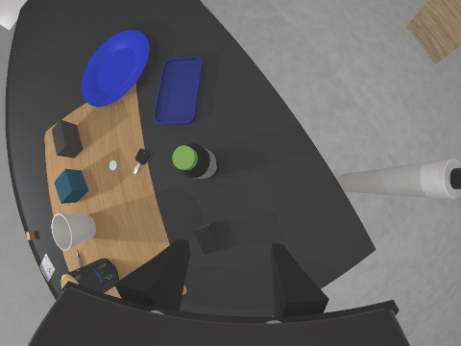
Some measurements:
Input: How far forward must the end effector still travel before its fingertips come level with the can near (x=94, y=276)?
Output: 12.6 cm
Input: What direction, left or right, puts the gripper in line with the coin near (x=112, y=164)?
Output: Left
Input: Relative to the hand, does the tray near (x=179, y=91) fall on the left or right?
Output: Left
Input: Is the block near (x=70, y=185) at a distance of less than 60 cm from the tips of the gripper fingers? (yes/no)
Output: Yes
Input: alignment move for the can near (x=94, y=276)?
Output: Left 28.2 cm, down 20.6 cm
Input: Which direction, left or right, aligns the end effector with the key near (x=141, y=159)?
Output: Left
